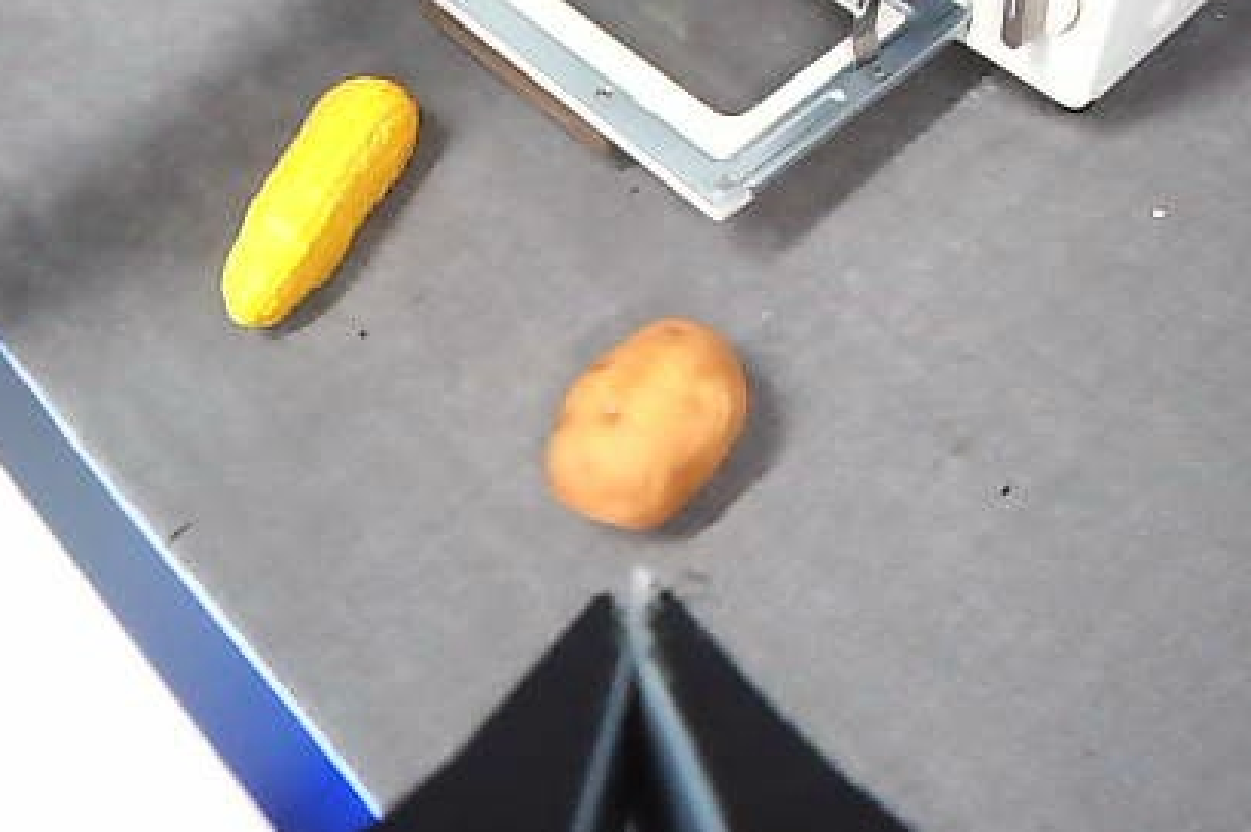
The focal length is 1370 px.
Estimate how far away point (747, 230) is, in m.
0.612
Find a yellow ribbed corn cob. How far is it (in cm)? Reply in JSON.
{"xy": [353, 148], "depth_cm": 60.0}
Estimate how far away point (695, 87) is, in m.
0.632
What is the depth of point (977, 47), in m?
0.618
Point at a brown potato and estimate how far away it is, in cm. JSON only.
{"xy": [646, 426], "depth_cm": 50.3}
